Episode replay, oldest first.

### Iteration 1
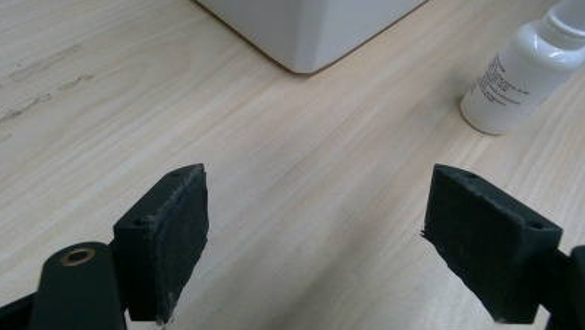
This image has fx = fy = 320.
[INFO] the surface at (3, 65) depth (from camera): 17 cm.
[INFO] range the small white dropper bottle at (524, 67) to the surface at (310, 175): 11 cm.
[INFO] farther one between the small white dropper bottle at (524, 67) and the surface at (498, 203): The small white dropper bottle at (524, 67).
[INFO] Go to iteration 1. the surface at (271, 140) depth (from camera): 16 cm.

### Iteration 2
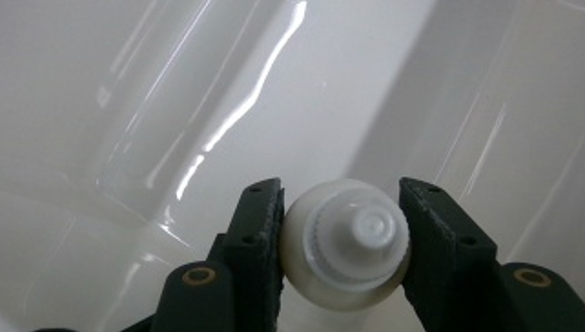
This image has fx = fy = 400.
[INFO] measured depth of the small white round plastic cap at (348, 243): 8 cm.
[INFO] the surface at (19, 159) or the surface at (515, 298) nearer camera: The surface at (515, 298).
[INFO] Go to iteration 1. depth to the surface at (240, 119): 17 cm.
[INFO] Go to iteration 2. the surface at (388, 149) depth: 20 cm.
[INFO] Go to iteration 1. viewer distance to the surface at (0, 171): 14 cm.
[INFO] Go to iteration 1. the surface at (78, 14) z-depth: 20 cm.
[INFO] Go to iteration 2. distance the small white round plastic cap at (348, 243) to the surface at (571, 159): 18 cm.
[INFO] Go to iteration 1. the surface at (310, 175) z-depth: 15 cm.
